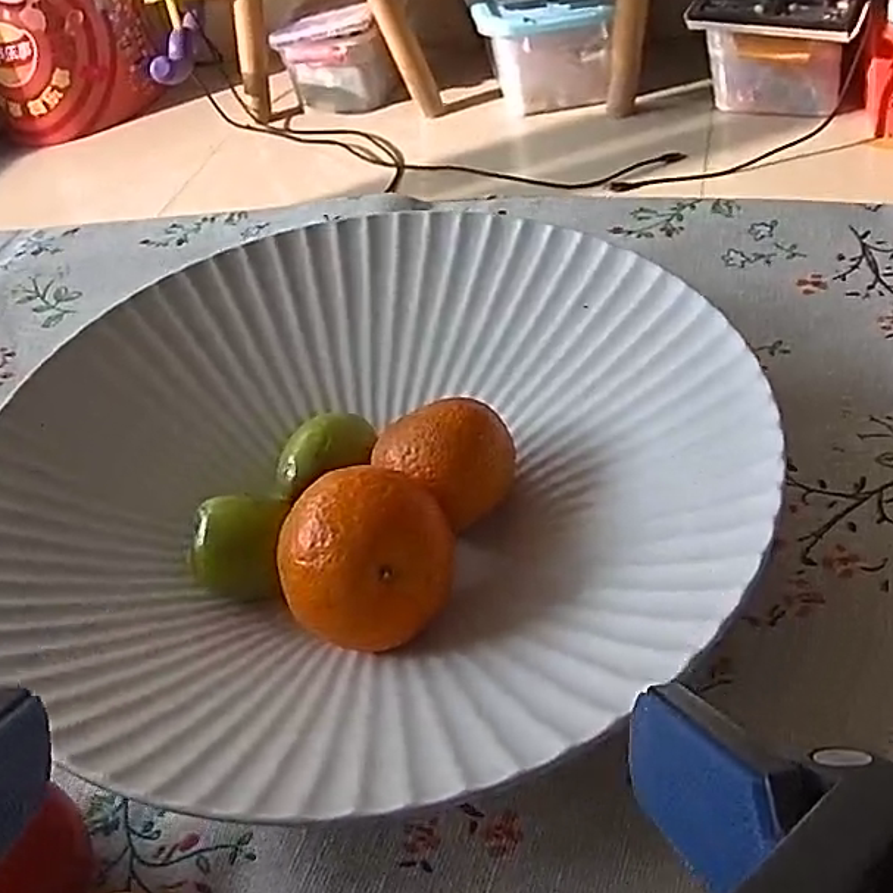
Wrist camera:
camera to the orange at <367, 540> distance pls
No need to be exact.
about 23 cm
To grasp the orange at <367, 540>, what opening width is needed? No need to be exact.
about 4 cm
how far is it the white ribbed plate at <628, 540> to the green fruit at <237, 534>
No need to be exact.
about 9 cm
